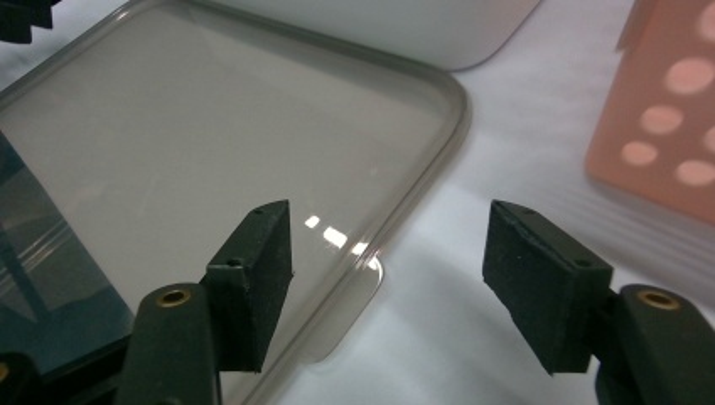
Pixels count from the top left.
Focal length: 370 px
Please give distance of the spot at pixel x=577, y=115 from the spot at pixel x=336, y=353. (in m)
0.137 metres

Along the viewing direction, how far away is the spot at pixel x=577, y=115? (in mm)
155 millimetres

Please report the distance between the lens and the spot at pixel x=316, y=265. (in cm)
14.3 centimetres

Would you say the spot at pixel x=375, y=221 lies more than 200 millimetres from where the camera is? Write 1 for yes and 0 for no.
0

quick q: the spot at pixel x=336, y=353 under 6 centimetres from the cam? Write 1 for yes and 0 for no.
0

